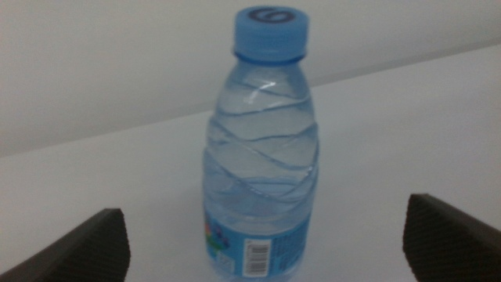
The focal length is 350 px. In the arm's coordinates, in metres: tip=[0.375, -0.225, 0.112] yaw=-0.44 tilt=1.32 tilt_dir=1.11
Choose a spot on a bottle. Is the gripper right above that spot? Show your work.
Bottle: at (262, 157)
Going straight down, the gripper lands: below the picture
Gap right in the picture ~ 0.003 m
Gap up in the picture ~ 0.055 m
Picture right, in the arm's axes = (cos(yaw), sin(yaw)) = (cos(-0.44), sin(-0.44)) = (0.905, -0.426)
Picture up, in the arm's axes = (-sin(yaw), cos(yaw)) = (0.426, 0.905)
Move = gap right * picture right + gap up * picture up = 0.003 * (0.905, -0.426) + 0.055 * (0.426, 0.905) = (0.026, 0.048) m
New position = tip + move = (0.375, -0.225) + (0.026, 0.048) = (0.401, -0.177) m
Distance to move = sqrt(0.026**2 + 0.048**2) = 0.055 m
Lined up (within 0.02 m)? 0.055 >= 0.02, so no
